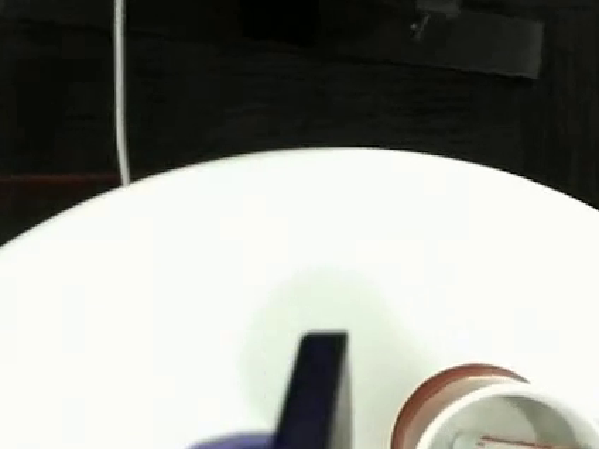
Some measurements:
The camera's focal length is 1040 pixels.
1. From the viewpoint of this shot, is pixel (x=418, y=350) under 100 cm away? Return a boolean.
True
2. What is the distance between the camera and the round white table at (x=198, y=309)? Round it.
Approximately 53 cm.
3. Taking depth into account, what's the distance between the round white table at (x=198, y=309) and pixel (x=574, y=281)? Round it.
Approximately 20 cm.
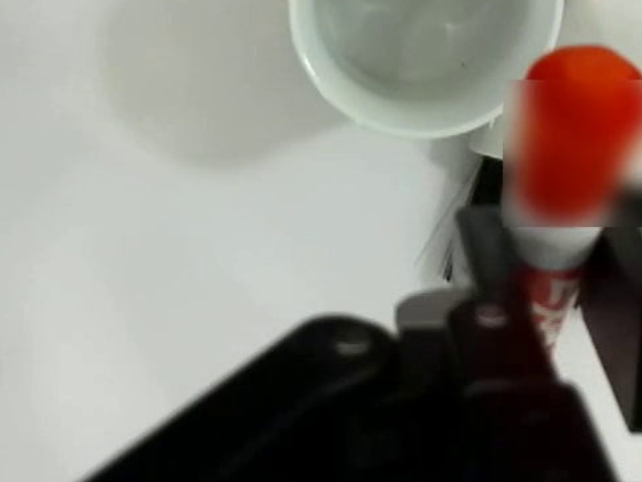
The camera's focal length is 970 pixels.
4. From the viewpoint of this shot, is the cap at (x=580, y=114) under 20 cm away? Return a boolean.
True
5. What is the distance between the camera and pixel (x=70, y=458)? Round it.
Approximately 47 cm.
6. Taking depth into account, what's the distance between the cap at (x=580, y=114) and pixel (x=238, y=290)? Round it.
Approximately 32 cm.
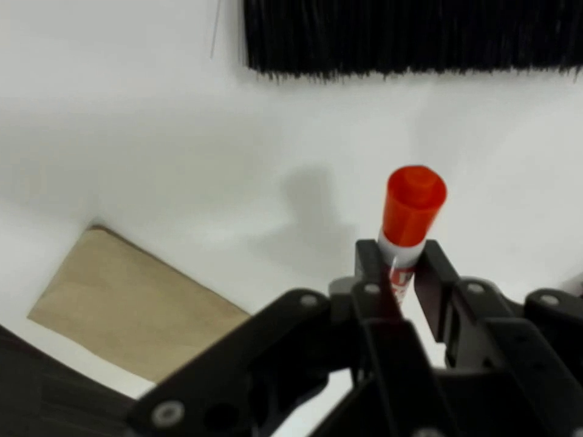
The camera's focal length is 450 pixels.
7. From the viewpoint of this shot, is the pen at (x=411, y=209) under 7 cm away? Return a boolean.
False
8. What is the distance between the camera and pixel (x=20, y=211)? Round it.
Approximately 23 cm.
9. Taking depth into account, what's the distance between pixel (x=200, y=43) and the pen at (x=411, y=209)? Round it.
Approximately 10 cm.
